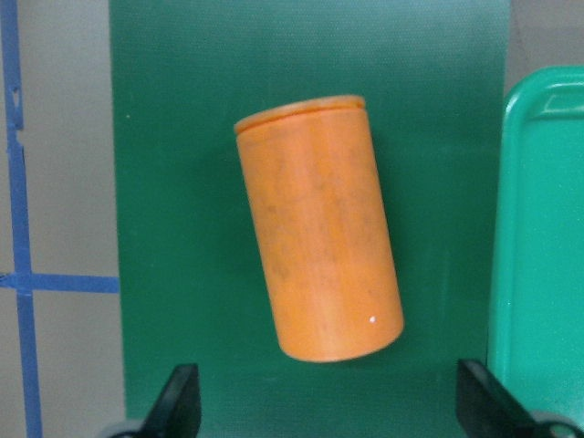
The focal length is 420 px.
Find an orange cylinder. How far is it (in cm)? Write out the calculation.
Location: (319, 228)
Edge pixels: (296, 103), (347, 358)
Apparent size = √((347 − 296)² + (358 − 103)²) = 260 px
Physical size ≈ 8.2 cm
Depth = focal length × physical size / apparent size = 420 × 8.2 / 260 = 13.2 cm
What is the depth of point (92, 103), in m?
0.24
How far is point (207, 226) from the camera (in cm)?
17.5
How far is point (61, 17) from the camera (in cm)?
23.2
